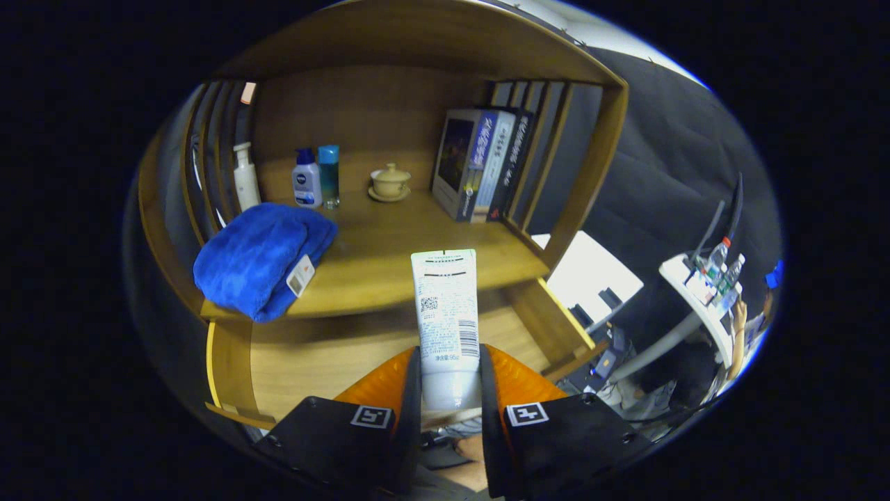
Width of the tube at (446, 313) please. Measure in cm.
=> Just about 3.5 cm.
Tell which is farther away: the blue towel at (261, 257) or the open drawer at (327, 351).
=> The open drawer is farther.
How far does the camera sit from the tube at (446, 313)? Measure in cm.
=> About 12.9 cm from the camera.
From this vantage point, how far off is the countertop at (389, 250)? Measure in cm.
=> I'd estimate 34.8 cm.
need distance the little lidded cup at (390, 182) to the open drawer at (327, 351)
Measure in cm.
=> About 39.2 cm, straight-line.
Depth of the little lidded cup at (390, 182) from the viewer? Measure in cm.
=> It's about 43.8 cm away.
